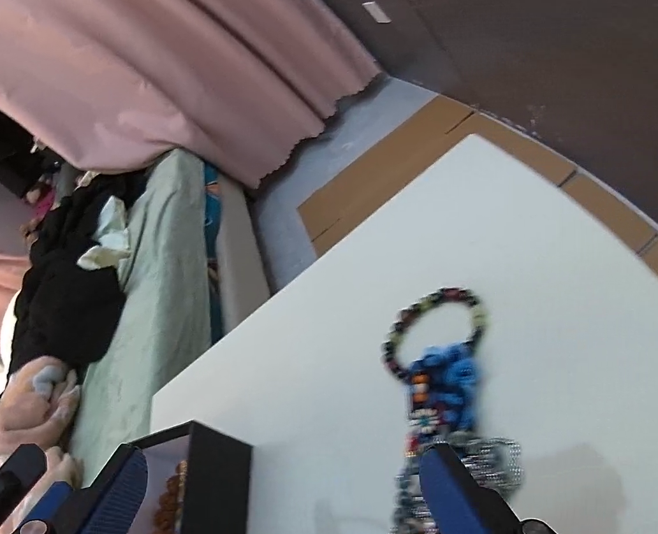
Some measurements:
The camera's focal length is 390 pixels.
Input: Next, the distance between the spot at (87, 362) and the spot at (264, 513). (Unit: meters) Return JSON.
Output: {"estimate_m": 0.568}
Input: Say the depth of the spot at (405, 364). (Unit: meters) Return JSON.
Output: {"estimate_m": 0.233}
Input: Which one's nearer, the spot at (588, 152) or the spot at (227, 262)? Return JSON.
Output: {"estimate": "spot at (588, 152)"}
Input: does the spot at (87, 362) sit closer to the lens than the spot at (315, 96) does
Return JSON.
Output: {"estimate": true}
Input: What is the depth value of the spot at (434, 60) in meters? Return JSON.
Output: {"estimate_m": 1.058}
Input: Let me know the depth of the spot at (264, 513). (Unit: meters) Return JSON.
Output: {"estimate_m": 0.223}
